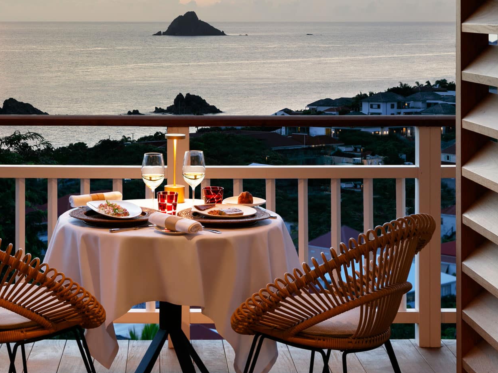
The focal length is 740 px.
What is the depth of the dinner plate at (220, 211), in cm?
254.3
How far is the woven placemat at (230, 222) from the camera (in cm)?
240.2
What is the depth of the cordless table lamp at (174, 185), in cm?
271.1
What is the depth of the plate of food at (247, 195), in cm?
267.8
